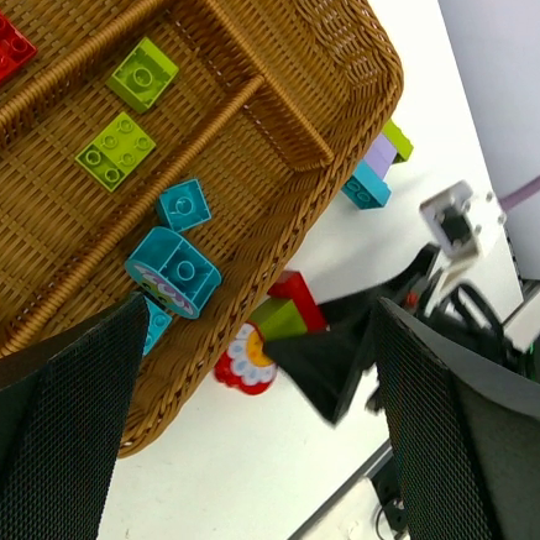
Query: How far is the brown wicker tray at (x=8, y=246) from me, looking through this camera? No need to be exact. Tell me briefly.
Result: I'd say 12 inches.
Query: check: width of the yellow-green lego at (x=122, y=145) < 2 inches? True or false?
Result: true
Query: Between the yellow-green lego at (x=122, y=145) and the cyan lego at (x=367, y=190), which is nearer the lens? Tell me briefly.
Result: The yellow-green lego, by the look of it.
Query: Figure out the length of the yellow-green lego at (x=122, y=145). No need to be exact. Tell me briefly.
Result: Roughly 2 inches at its longest.
